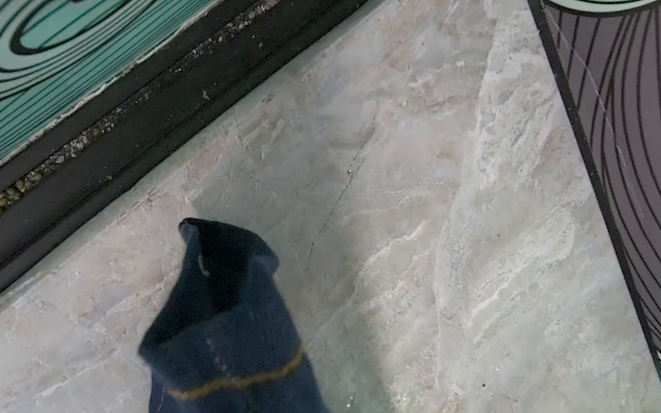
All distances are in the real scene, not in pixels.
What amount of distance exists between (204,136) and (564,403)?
353mm

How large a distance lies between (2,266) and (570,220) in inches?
15.12

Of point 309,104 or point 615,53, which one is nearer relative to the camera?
point 309,104

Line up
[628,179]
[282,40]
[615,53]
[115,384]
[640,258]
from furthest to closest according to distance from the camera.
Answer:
[640,258], [628,179], [615,53], [282,40], [115,384]

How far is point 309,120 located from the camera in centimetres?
24.7

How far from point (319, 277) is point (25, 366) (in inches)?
6.52

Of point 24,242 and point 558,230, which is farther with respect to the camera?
point 558,230

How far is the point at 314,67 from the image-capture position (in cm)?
24.5

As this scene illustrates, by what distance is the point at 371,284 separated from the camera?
0.28 meters

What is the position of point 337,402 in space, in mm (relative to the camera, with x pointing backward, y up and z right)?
(-275, -121, 3)

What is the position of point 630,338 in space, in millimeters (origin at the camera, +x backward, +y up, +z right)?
(-403, -108, 251)

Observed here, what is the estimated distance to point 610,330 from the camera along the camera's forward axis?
389 mm

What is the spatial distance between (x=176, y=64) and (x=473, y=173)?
20.4 cm

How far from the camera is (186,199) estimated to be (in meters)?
0.22

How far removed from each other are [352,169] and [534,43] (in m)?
0.15

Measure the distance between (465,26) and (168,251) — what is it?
22.1 centimetres

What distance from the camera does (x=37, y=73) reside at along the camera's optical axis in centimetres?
14.5

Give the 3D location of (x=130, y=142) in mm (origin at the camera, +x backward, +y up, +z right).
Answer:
(-245, 36, -122)

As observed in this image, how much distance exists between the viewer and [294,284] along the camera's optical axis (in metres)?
0.25

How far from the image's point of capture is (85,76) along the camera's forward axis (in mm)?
196

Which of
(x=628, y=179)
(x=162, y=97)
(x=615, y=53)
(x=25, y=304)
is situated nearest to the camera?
(x=25, y=304)

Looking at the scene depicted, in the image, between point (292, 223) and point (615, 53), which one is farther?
point (615, 53)

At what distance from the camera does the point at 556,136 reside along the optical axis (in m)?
0.33
